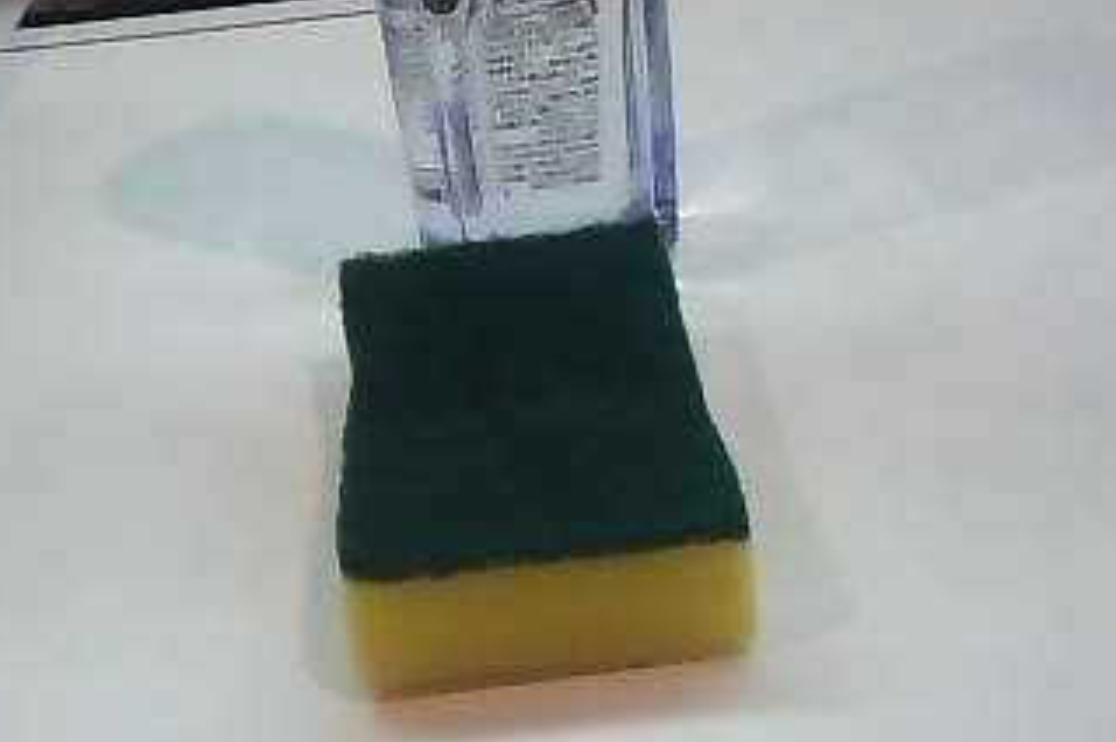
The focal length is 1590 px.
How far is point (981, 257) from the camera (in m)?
0.36
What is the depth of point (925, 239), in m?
0.36
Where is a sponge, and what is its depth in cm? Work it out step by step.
Pixel: (547, 519)
Endpoints: (343, 481), (714, 434)
Apparent span = sqrt((714 - 343)**2 + (481 - 434)**2) = 374 px
Physical span ~ 6.6 cm
Depth = focal length * physical span / apparent span = 1590 * 6.6 / 374 = 28.1 cm
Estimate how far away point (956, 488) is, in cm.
29.8
